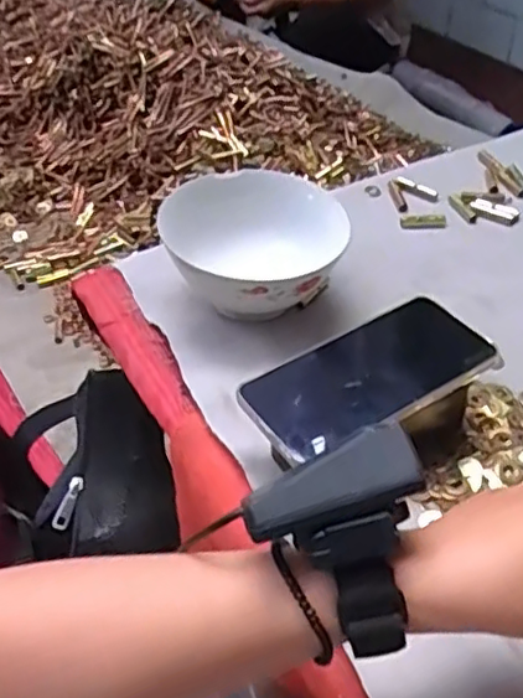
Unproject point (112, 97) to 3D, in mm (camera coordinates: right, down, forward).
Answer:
(-230, -388, 1135)

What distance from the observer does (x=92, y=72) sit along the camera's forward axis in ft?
3.738

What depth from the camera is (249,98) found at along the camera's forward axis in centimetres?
107.2

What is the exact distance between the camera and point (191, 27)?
1.223 meters

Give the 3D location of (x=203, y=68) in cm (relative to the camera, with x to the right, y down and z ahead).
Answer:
(-8.8, -42.7, 111.9)

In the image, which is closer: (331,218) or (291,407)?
(291,407)

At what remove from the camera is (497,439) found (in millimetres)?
493

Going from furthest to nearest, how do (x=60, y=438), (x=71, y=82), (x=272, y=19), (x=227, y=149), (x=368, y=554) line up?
(x=272, y=19) → (x=71, y=82) → (x=227, y=149) → (x=60, y=438) → (x=368, y=554)

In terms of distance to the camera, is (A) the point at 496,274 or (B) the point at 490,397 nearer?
(B) the point at 490,397

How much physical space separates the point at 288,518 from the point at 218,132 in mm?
799

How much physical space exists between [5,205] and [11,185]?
50 mm

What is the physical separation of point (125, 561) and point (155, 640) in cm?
3.9

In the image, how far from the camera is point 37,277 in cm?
97.9

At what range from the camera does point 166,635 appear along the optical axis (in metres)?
0.282

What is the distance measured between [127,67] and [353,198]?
0.551 m

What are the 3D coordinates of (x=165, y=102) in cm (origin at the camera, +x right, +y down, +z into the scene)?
(-14.1, -36.2, 107.8)

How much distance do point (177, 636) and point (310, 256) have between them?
0.360 metres

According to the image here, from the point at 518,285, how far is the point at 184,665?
466 millimetres

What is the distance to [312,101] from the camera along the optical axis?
4.069 feet

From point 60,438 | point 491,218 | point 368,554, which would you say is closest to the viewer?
point 368,554

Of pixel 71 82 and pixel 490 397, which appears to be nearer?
pixel 490 397

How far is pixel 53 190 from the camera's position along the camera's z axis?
3.710 ft

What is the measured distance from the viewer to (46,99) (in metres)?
1.204
